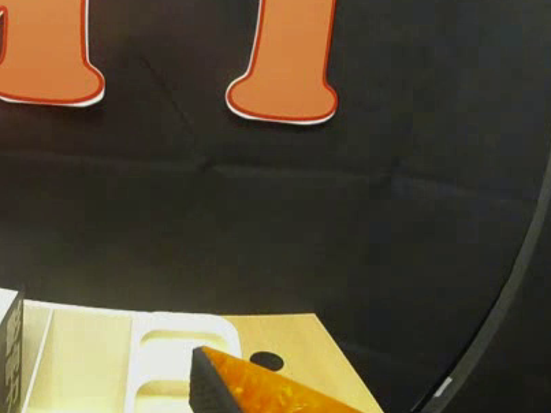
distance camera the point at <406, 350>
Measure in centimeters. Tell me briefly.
That's 88.7 centimetres.
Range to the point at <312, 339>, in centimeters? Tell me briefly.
About 73.3 centimetres from the camera.
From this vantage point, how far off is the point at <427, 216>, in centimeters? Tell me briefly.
Close to 73.3 centimetres.
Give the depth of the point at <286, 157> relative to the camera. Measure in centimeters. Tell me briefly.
It's about 60.4 centimetres away.
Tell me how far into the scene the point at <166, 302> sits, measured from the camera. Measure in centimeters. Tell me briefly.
67.5 centimetres.
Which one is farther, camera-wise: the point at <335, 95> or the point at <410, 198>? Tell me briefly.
The point at <410, 198> is the more distant one.
